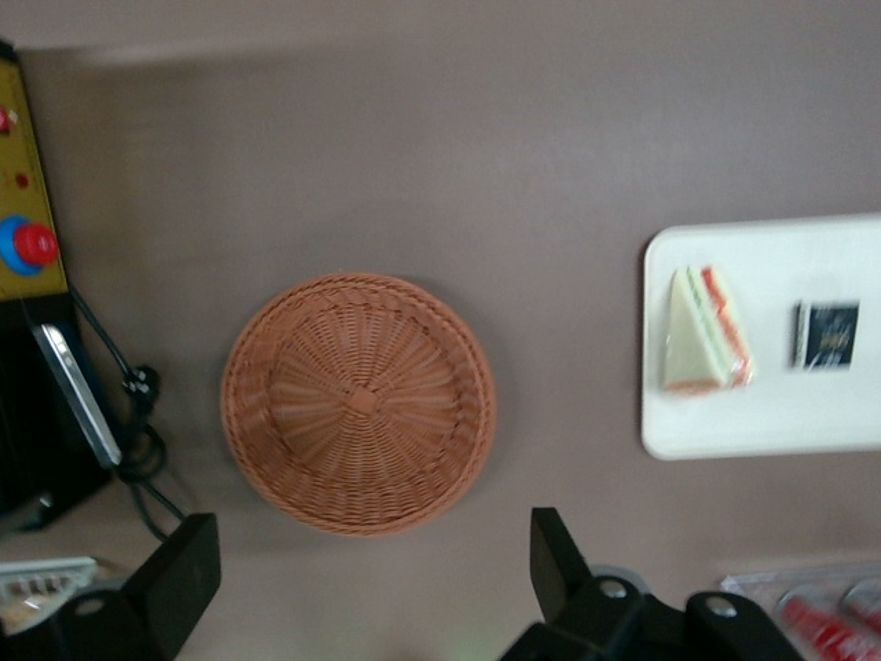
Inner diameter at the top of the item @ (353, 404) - 27.5 cm
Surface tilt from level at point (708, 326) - 52 deg
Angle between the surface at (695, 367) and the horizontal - 90 deg
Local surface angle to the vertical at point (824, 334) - 82 deg
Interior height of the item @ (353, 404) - 4.5 cm
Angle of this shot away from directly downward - 10 deg
